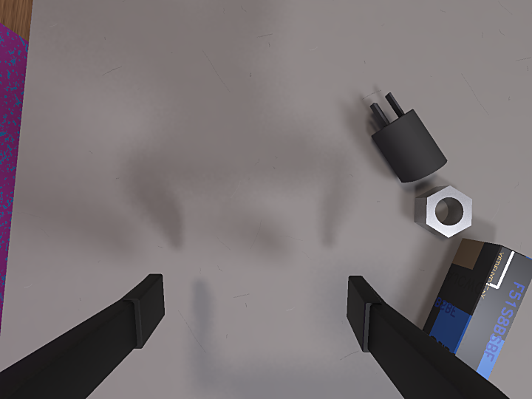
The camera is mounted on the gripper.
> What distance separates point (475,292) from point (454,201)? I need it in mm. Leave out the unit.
64
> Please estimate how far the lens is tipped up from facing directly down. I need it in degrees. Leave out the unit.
1
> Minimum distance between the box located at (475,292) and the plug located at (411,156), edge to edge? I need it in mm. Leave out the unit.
62
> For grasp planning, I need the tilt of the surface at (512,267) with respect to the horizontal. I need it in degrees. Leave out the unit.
0
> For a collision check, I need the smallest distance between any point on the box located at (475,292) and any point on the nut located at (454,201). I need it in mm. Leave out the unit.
12
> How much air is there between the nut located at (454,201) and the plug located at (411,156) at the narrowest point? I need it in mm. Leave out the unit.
17
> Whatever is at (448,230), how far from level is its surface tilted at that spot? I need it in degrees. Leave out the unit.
1
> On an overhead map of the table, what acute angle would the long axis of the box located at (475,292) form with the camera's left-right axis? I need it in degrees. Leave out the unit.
66
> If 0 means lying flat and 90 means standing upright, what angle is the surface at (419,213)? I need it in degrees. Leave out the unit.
90
